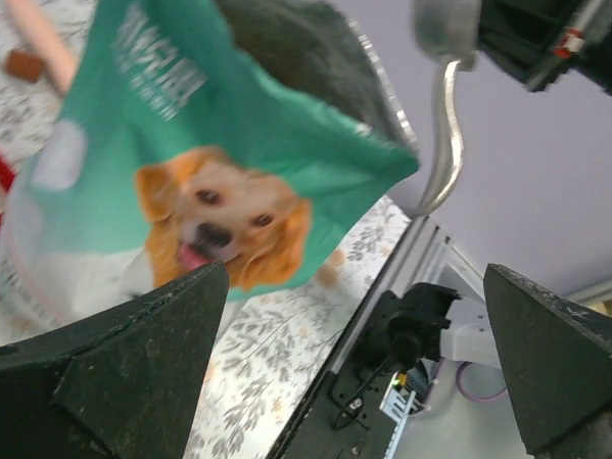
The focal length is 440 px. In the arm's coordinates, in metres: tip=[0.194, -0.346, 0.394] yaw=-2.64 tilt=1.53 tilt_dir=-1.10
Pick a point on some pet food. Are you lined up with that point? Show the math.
Pet food: pixel (226, 149)
Spot straight below the gripper: (116, 443)
Gap right in the picture ≈ -0.034 m, after correcting for the viewing angle (in raw pixels, the point is right of the landing spot)
Gap up in the picture ≈ 0.106 m
Picture right, in the arm's axes = (cos(yaw), sin(yaw)) = (cos(-2.64), sin(-2.64)) = (-0.877, -0.481)
Picture up, in the arm's axes = (-sin(yaw), cos(yaw)) = (0.481, -0.877)
Move = gap right × picture right + gap up × picture up = -0.034 × (-0.877, -0.481) + 0.106 × (0.481, -0.877) = (0.081, -0.077) m
Target = tip + move = (0.194, -0.346) + (0.081, -0.077) = (0.275, -0.423) m
Distance to move = √(0.081² + (-0.077)²) = 0.112 m
Lined up (within 0.02 m)? 0.112 ≥ 0.02, so no
